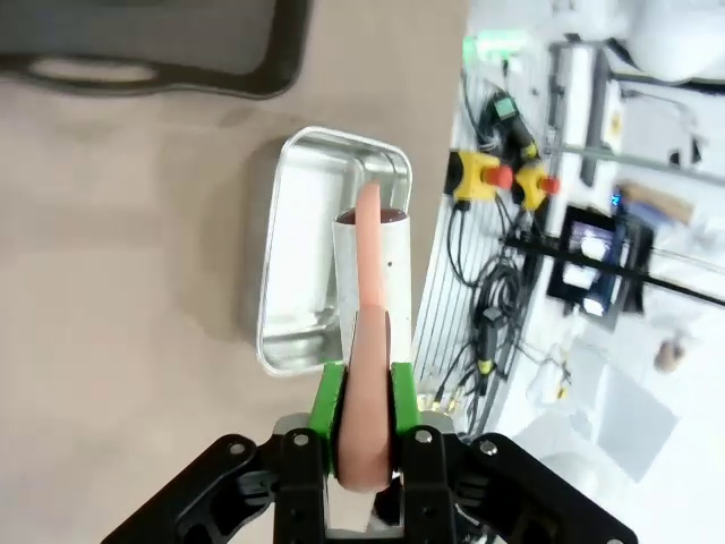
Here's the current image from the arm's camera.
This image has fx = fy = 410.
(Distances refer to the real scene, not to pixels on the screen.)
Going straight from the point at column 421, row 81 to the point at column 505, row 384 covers 0.851 m.
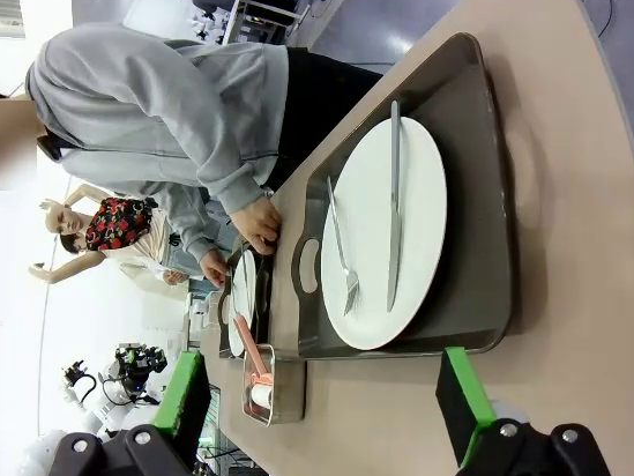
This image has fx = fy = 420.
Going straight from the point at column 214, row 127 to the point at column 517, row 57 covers 0.514 m.
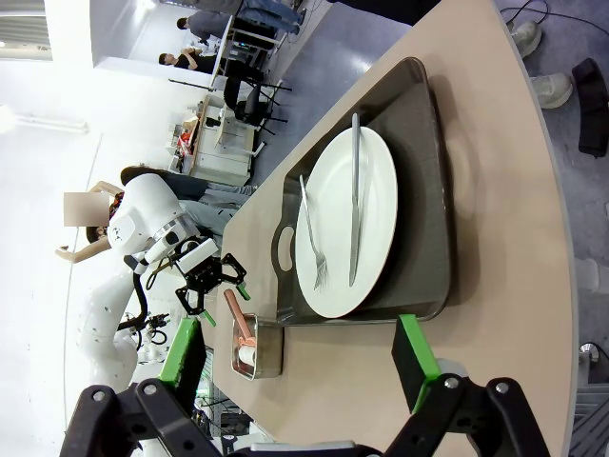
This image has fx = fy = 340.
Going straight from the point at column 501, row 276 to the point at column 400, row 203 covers 0.156 m.
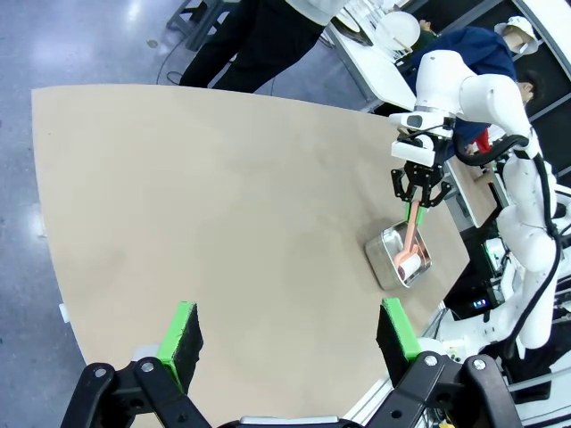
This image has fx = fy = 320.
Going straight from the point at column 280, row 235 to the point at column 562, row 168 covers 4.792 m.
